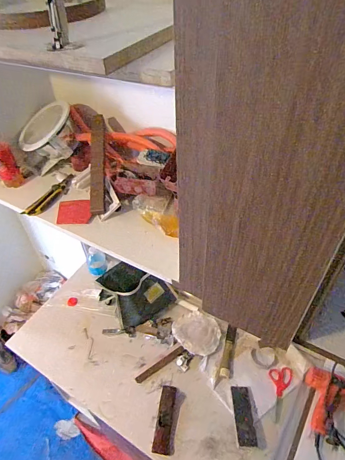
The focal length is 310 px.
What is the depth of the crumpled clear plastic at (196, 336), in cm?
116.6
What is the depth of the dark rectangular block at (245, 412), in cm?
95.3
